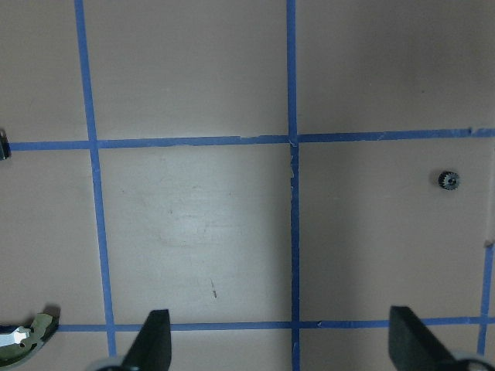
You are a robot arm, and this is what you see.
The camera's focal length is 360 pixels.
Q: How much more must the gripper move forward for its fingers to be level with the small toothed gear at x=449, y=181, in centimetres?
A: 27.7 centimetres ahead.
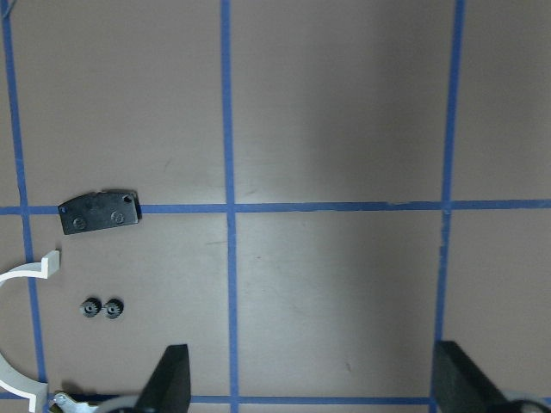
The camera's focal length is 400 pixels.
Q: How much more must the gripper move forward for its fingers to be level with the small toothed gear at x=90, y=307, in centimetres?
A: 30.5 centimetres ahead.
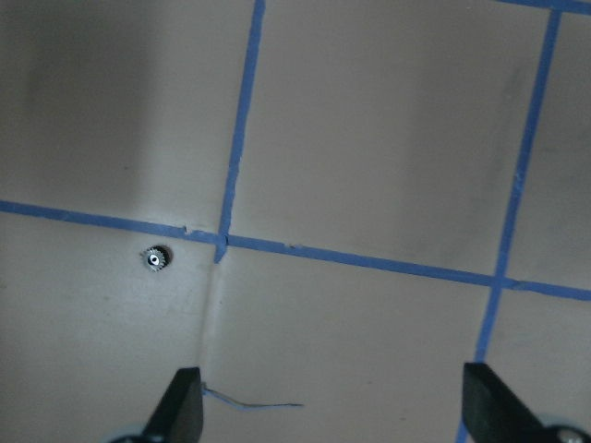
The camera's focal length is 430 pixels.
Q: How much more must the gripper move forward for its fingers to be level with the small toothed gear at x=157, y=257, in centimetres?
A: 22.2 centimetres ahead.
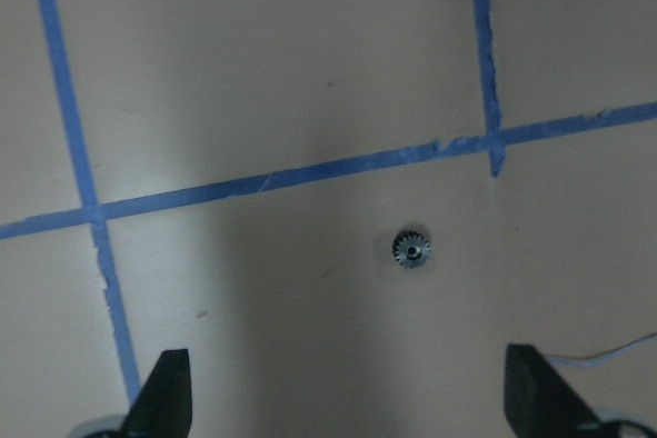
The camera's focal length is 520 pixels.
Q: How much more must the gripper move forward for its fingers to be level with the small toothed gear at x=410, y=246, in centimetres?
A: 15.3 centimetres ahead.
